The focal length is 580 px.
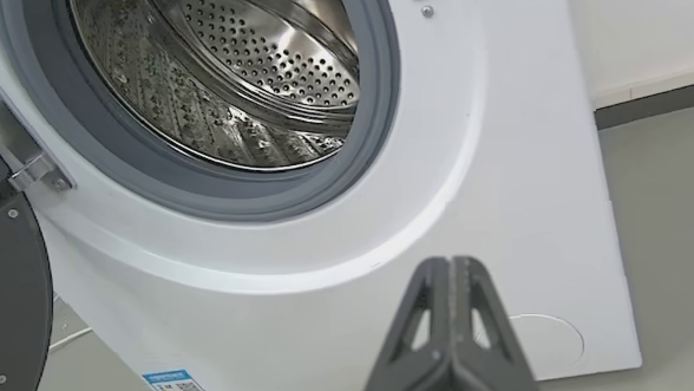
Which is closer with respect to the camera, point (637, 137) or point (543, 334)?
point (543, 334)

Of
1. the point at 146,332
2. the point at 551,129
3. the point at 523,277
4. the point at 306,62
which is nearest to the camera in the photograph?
the point at 551,129

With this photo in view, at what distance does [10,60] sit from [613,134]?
0.90 metres

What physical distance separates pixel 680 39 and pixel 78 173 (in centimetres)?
91.4

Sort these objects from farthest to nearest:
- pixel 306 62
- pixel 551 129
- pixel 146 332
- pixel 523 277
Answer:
pixel 306 62 > pixel 146 332 > pixel 523 277 > pixel 551 129

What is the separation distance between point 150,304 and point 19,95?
9.74 inches

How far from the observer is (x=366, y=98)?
49.5 centimetres

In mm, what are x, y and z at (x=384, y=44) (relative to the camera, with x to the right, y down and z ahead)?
(29, -117, 466)

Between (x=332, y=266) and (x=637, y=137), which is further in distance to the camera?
(x=637, y=137)

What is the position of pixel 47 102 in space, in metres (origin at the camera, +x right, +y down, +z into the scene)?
(-0.268, -0.082, 0.579)

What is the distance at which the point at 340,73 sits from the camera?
35.20 inches

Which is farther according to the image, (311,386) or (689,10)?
(689,10)

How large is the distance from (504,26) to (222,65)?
59.1 cm

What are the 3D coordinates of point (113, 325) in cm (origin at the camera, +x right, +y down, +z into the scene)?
(-27.2, 15.4, 72.3)

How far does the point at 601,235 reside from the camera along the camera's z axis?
500 mm

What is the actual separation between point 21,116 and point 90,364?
0.72 m

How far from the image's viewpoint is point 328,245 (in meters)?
0.60

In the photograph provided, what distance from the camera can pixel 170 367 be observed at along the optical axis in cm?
75.1

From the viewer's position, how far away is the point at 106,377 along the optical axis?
1.10 meters

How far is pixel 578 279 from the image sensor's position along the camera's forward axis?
53.6 centimetres

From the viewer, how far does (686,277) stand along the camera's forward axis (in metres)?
0.70

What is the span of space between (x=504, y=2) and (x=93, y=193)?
1.460 feet

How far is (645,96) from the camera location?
3.271 ft
